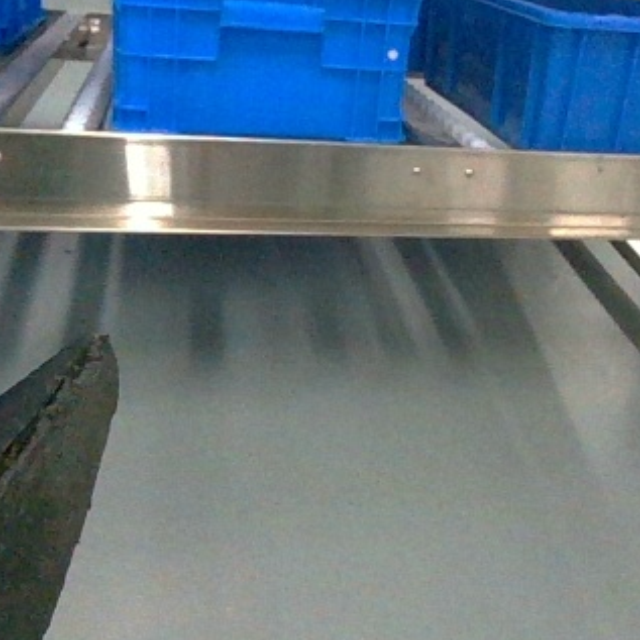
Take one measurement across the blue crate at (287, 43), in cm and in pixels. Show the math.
Actual size ≈ 28.8 cm
Edges: (118, 34), (406, 50)
Apparent size = sqrt((406 - 118)^2 + (50 - 34)^2) = 288 px
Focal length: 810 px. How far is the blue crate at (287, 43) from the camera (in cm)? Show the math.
Distance from the camera = focal length * actual size / apparent size = 810 * 28.8 / 288 = 81.0 cm
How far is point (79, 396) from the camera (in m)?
0.090
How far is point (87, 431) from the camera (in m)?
0.094
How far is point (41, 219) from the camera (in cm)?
79.5
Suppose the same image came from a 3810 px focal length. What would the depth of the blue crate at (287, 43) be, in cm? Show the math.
Distance from the camera = focal length * actual size / apparent size = 3810 * 28.8 / 288 = 381.0 cm
